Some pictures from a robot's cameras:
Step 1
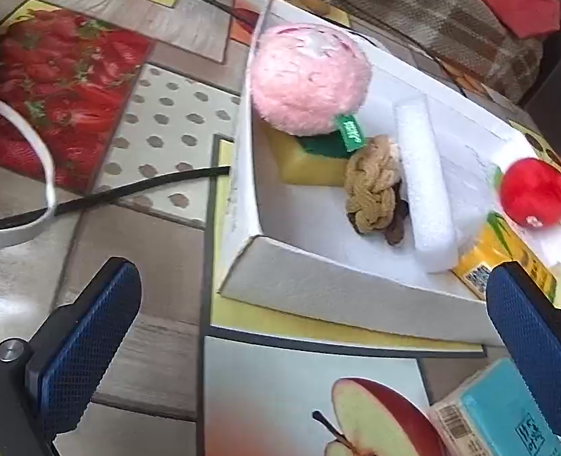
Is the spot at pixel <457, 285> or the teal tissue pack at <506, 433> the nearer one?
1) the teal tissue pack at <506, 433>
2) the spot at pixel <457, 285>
1
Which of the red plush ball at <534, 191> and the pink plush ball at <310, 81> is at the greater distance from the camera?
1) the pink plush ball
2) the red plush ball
2
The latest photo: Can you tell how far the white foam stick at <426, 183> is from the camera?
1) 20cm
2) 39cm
1
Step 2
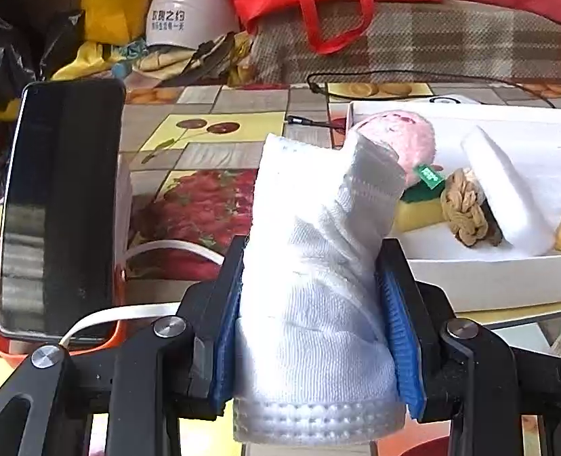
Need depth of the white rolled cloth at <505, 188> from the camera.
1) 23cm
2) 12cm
1
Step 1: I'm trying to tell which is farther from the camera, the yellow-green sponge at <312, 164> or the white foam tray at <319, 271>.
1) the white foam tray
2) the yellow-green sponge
2
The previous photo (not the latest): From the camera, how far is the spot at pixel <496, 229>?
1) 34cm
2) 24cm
2
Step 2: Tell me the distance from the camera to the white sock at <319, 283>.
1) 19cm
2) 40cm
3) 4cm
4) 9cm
4
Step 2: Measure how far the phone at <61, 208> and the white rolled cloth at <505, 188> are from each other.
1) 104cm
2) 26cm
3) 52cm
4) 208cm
2
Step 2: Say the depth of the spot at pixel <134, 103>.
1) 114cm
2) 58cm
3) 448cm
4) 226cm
2
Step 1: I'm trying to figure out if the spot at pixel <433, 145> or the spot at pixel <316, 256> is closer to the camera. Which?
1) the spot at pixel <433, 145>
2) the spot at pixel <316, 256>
2
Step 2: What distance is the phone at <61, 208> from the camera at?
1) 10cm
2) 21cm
2
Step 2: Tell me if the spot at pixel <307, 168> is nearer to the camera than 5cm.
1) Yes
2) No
2
